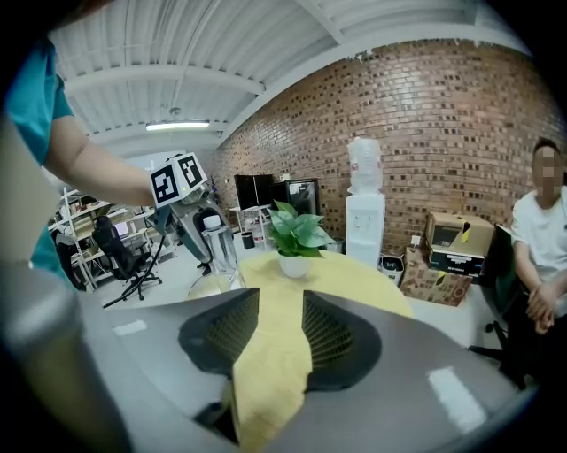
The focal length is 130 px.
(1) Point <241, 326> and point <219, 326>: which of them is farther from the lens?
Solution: point <241, 326>
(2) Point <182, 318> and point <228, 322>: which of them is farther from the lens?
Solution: point <228, 322>
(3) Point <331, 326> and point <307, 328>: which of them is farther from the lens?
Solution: point <307, 328>
